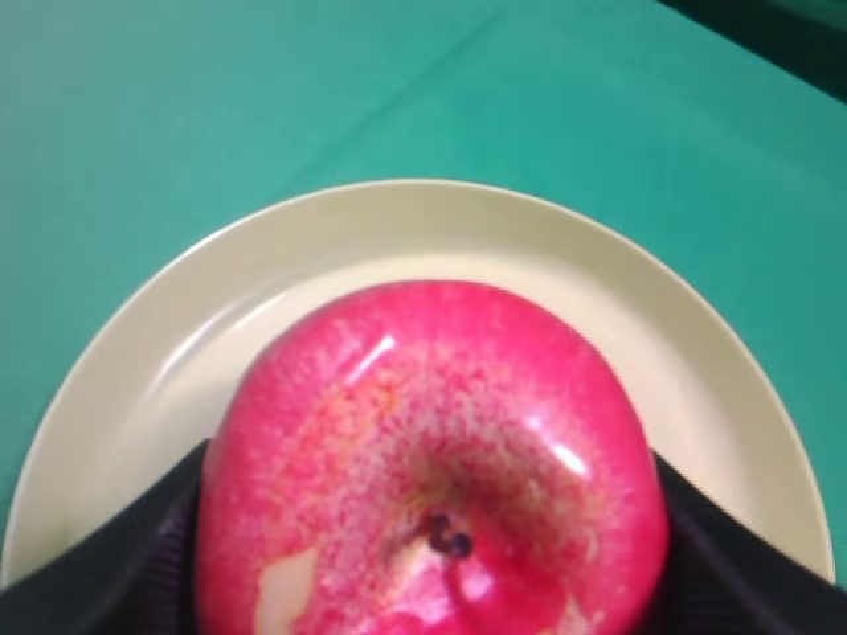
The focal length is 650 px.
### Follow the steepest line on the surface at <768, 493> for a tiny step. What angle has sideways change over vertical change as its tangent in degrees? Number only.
48

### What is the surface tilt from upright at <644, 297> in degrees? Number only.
45

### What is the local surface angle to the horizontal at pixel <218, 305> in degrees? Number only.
38

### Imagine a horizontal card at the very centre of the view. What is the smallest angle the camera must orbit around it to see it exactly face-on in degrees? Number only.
28

